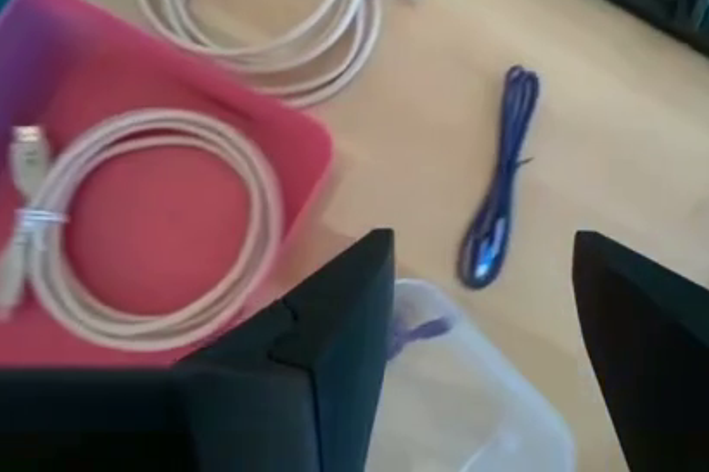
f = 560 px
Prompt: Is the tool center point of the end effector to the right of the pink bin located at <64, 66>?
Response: Yes

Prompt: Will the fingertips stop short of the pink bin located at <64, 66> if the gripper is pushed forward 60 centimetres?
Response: No

